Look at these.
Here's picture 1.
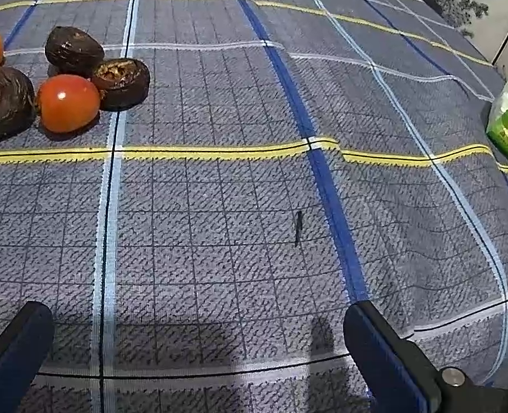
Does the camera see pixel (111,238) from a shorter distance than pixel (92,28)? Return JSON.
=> {"estimate": true}
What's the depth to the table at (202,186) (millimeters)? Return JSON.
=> {"estimate_mm": 164}
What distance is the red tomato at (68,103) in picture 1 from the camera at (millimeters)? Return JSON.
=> {"estimate_mm": 148}
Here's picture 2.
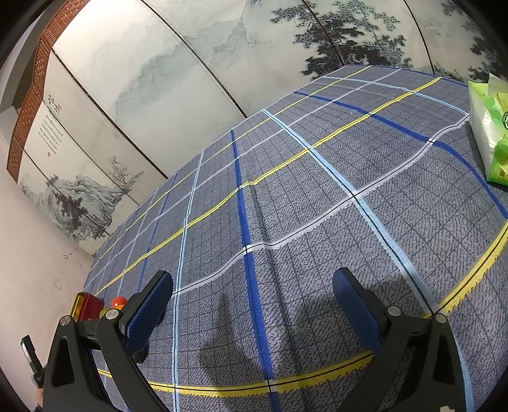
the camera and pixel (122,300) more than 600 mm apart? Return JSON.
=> {"estimate": false}
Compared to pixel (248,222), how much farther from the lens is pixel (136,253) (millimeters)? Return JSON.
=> {"estimate_mm": 158}
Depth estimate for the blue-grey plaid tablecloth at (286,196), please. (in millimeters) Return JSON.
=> {"estimate_mm": 196}
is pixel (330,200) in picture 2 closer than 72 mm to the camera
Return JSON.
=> {"estimate": false}
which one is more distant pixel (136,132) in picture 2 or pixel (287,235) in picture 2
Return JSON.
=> {"estimate": "pixel (136,132) in picture 2"}
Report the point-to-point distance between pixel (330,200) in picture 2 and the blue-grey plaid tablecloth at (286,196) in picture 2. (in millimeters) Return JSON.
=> {"estimate_mm": 51}
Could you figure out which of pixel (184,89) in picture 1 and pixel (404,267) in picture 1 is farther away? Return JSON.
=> {"estimate": "pixel (184,89) in picture 1"}
